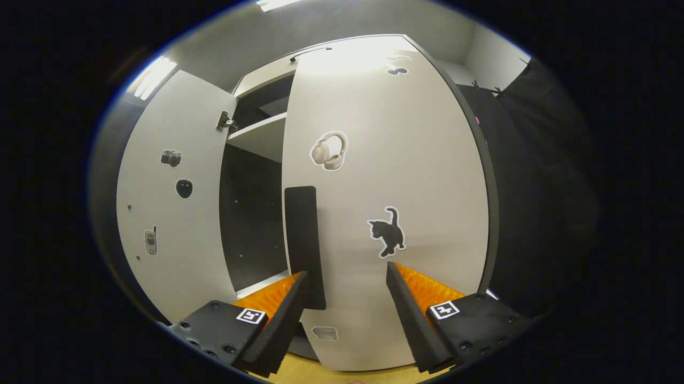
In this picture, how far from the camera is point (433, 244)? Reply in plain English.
The camera is separated from point (433, 244) by 15.5 cm.
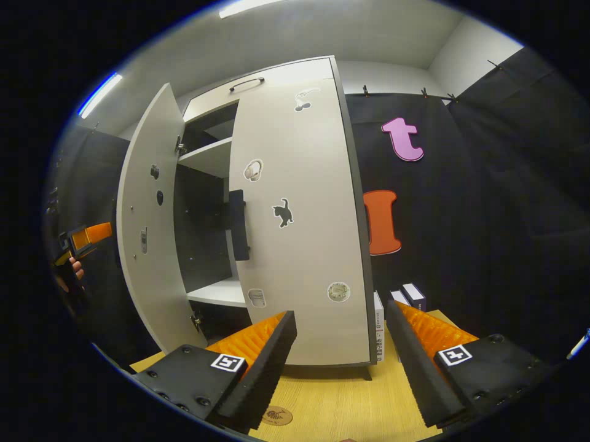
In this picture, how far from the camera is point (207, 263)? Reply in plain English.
The camera is separated from point (207, 263) by 62.3 cm.
